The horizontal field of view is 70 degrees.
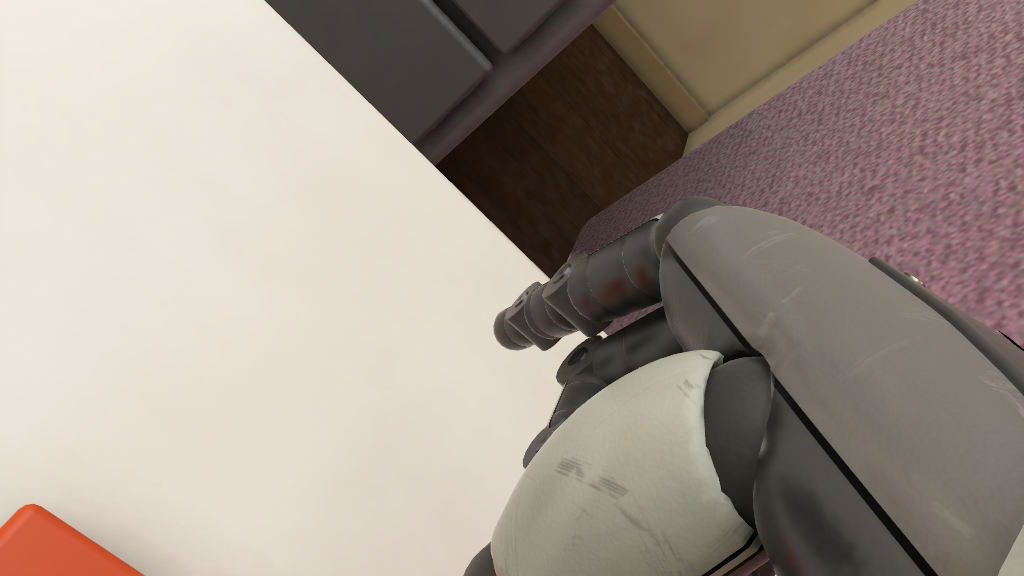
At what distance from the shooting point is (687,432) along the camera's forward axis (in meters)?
0.074

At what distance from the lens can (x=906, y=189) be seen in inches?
35.53

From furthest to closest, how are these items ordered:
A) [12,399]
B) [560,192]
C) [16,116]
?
[560,192]
[16,116]
[12,399]

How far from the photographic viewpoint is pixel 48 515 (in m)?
0.210

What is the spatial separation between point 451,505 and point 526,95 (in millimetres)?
1821

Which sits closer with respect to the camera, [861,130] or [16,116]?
[16,116]

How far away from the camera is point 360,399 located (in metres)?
0.338

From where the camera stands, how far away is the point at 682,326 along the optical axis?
96 millimetres

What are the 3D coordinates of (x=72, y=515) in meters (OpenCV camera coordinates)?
(-0.148, 0.076, 0.244)

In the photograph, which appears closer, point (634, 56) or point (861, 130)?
point (861, 130)

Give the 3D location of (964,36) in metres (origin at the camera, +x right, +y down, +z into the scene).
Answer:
(0.660, -0.367, 1.062)

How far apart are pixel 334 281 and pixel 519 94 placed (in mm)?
1756

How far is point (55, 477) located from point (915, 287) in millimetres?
267

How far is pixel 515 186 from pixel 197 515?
160.0 centimetres

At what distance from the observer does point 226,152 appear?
0.348 m

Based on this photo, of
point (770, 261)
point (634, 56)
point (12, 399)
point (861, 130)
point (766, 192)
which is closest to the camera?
point (770, 261)

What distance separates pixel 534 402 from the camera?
414mm

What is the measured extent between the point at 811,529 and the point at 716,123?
8.654ft

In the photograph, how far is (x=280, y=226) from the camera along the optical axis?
350 mm

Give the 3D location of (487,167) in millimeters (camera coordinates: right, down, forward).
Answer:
(-60, -296, 1786)

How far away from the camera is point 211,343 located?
0.992 feet

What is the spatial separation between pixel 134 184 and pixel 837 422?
31.5 cm

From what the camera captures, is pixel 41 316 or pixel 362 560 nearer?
pixel 41 316
